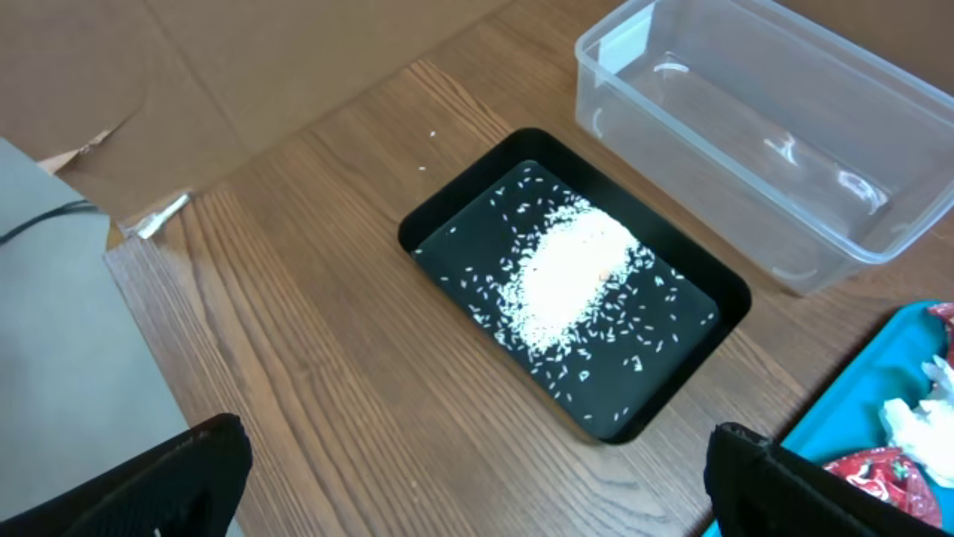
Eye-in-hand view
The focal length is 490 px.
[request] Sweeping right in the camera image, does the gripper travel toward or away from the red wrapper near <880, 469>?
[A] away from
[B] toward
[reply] B
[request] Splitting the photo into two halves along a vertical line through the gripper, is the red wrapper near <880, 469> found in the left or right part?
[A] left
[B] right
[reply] B
